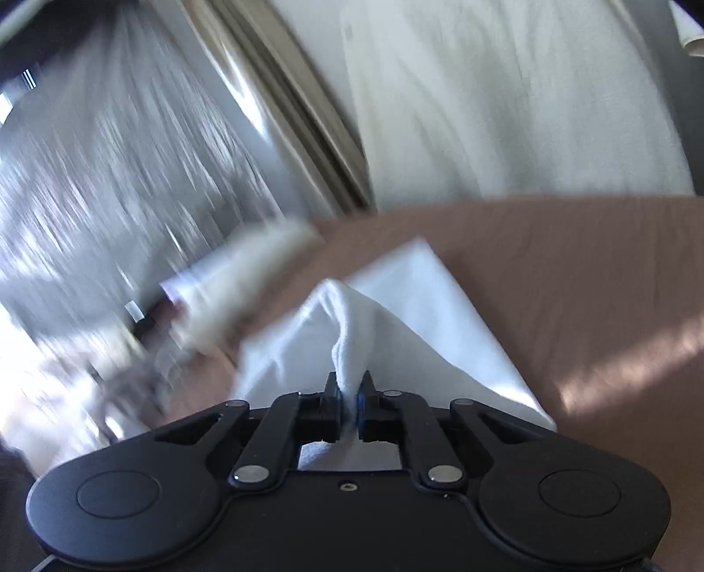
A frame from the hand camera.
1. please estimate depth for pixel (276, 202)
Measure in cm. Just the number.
127.5
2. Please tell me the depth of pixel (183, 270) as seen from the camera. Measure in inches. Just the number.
39.8
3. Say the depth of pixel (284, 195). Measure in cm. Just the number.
129.5
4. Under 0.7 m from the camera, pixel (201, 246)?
no
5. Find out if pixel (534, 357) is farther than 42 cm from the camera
no
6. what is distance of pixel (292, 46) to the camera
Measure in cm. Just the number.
105.9
